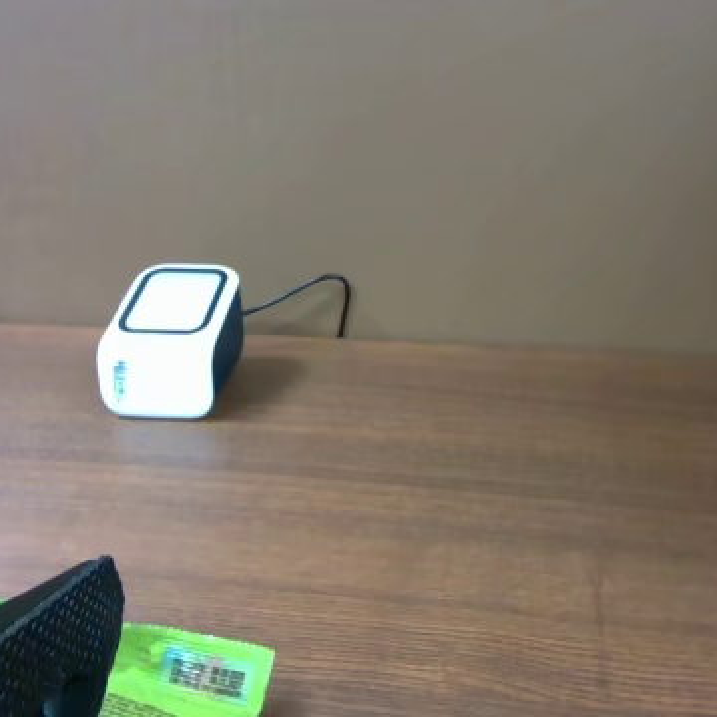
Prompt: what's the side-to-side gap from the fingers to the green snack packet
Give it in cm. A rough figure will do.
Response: left 10

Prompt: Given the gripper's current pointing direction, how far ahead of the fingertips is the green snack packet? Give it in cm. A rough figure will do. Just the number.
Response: 12

